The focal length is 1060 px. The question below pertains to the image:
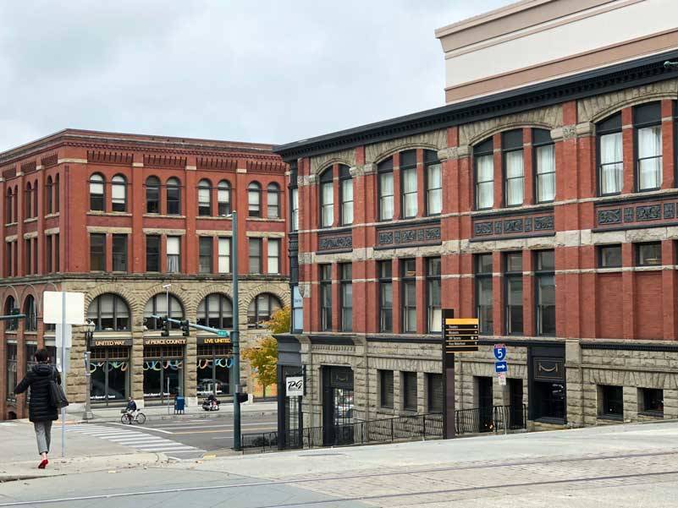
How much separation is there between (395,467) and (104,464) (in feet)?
16.7

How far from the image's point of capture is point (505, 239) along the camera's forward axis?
1409 inches

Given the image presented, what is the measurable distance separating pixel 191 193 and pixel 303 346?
29290mm

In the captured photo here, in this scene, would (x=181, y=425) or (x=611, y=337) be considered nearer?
(x=611, y=337)

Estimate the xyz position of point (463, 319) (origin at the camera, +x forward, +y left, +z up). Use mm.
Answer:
(31719, -3734, -1981)

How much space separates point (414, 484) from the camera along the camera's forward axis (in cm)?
1453

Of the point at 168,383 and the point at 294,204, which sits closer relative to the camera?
the point at 294,204

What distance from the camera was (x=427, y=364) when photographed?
38.8 m

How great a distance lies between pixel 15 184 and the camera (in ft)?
246

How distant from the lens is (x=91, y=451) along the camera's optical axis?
37906 millimetres

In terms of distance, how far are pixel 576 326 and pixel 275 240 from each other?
44878mm

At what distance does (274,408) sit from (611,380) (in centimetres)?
4001

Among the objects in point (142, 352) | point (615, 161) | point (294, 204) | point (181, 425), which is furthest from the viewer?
point (142, 352)

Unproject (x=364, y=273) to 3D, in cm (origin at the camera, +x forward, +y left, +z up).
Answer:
(4203, -101, -77)

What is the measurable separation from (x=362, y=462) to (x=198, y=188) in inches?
2248

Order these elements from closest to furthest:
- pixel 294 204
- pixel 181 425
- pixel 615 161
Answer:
pixel 615 161
pixel 294 204
pixel 181 425

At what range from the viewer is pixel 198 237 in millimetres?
72875

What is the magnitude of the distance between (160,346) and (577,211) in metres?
42.8

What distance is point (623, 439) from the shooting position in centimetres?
2123

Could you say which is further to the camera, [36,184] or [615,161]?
[36,184]

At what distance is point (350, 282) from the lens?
4344 cm

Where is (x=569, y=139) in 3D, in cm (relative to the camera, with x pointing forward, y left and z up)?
(3338, -727, 361)

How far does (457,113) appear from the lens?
37.5 m
